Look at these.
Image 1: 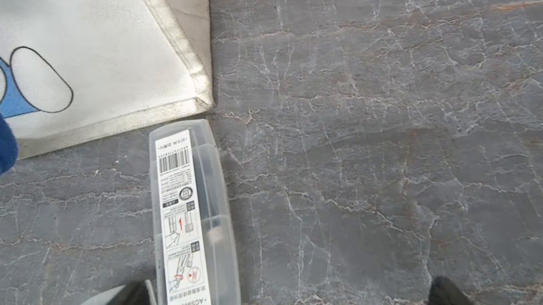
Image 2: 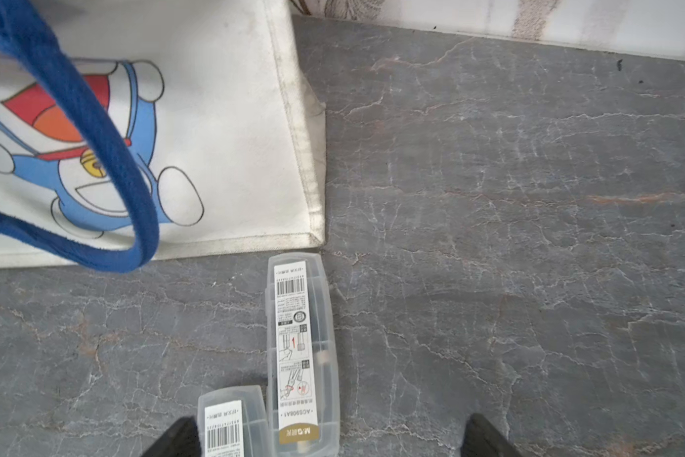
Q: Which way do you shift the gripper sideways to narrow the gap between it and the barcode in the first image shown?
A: Left.
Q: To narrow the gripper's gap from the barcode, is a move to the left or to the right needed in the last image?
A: Left.
